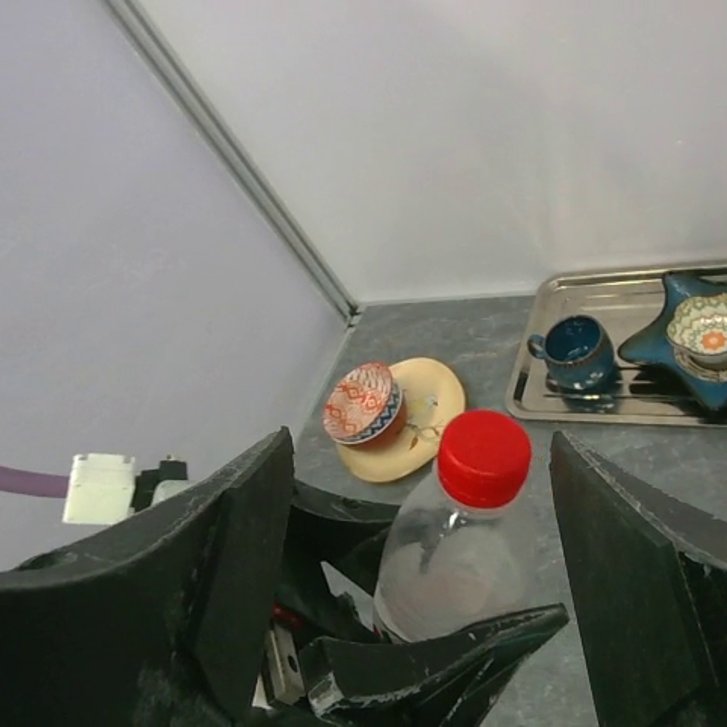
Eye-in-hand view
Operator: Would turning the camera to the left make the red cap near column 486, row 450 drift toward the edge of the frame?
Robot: yes
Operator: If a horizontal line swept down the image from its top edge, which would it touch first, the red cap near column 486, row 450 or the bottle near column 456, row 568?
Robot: the red cap
